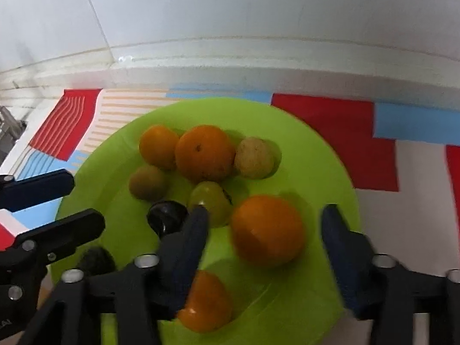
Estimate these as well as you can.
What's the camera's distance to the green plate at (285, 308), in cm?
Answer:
Roughly 11.7 centimeters from the viewpoint.
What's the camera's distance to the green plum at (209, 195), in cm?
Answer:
Roughly 14.9 centimeters from the viewpoint.
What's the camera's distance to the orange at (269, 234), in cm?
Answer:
Roughly 12.5 centimeters from the viewpoint.
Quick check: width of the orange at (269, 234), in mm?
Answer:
Probably around 38 millimeters.
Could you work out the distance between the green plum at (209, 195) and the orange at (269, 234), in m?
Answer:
About 0.044 meters, straight-line.
